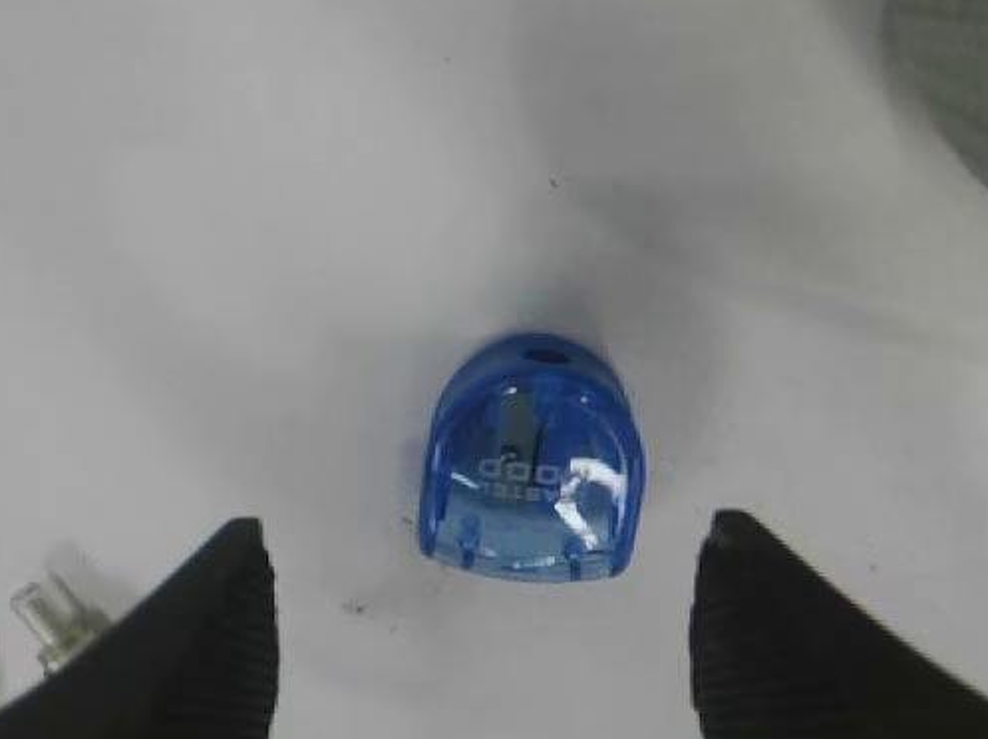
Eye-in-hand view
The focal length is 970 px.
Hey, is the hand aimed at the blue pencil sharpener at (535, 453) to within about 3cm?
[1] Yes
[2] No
[1] Yes
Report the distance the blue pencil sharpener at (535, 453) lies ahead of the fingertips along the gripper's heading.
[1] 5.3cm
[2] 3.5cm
[2] 3.5cm
